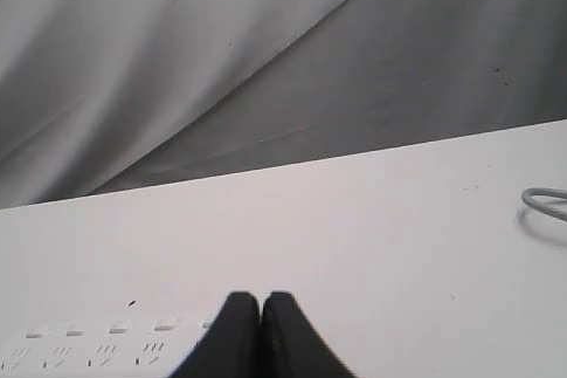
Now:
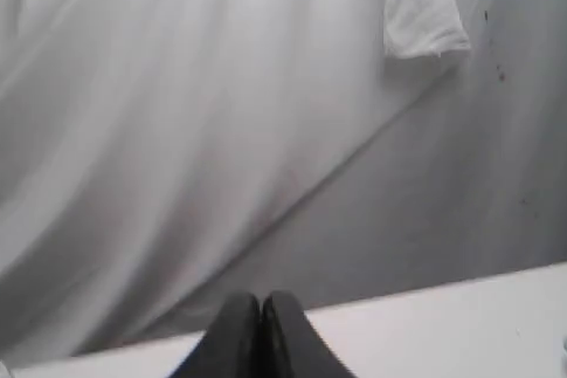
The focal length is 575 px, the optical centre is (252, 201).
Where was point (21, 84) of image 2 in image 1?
out of view
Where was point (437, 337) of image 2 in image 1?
[400, 191]
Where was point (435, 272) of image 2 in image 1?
[400, 139]
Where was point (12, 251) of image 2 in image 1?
out of view
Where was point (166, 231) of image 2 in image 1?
[129, 84]
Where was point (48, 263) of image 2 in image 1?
[3, 113]
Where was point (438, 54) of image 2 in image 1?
out of view
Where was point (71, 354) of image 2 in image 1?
[28, 204]
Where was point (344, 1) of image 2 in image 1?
out of view
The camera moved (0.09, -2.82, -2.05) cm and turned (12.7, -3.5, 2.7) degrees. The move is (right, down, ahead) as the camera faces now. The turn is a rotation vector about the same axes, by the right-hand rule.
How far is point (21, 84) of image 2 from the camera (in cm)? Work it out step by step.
Same point in image 1: out of view, so can't triangulate
Depth by eye: about 132.9 cm
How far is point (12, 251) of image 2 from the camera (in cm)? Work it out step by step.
Same point in image 1: out of view, so can't triangulate
Depth by eye: about 146.7 cm
